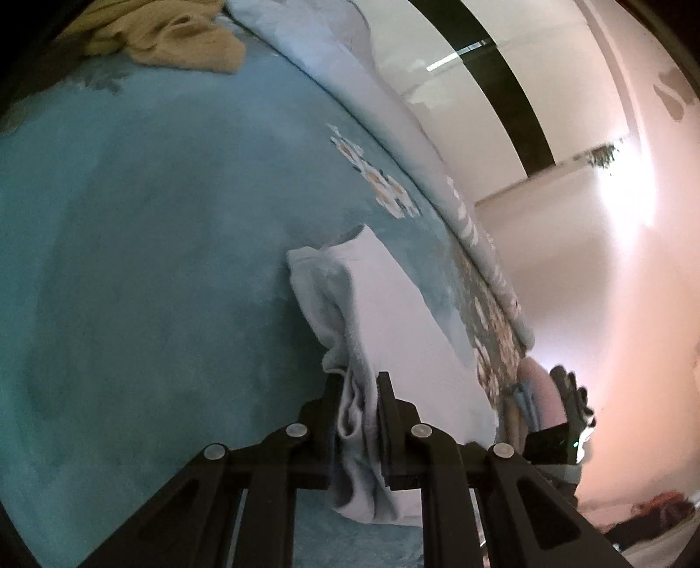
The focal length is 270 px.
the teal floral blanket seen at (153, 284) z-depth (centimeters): 9.3
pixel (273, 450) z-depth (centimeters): 6.6
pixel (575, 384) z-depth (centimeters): 39.7
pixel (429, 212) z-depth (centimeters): 54.2
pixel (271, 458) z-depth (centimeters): 6.2
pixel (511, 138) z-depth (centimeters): 139.7
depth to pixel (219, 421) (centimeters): 9.5
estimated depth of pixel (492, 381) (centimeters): 44.8
